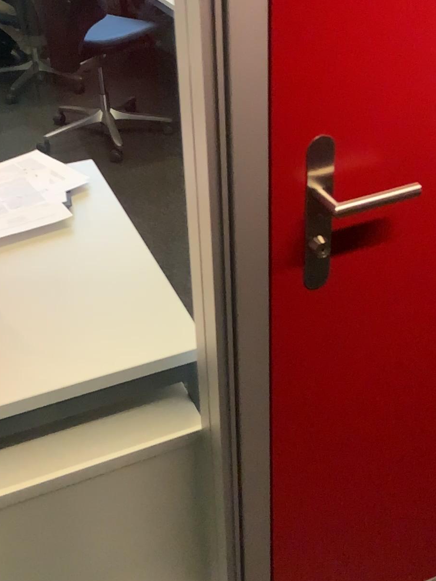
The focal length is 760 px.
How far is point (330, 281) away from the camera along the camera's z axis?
3.58 feet

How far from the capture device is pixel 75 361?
125 cm

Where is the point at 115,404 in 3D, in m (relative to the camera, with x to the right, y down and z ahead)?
(-0.17, 0.19, 1.30)

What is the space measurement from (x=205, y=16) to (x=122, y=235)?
2.65ft

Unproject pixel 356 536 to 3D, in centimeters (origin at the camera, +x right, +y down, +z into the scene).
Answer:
(25, 45, 145)

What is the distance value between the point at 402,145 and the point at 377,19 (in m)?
0.19

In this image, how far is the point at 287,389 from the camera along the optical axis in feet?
3.86

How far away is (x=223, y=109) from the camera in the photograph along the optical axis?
0.87 metres

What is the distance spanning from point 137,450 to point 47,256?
464mm

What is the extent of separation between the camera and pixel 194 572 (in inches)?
58.2

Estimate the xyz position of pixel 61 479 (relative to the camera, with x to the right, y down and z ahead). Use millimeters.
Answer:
(-244, 293, 1222)

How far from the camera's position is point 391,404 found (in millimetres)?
1291

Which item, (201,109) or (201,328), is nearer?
(201,109)

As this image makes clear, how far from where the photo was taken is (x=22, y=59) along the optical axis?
4.47m

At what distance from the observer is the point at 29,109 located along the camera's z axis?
4105mm

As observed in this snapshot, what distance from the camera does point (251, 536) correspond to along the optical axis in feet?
4.37

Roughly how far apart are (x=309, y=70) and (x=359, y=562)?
100 cm

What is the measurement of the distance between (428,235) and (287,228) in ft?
0.80

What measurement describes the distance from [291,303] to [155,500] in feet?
1.55
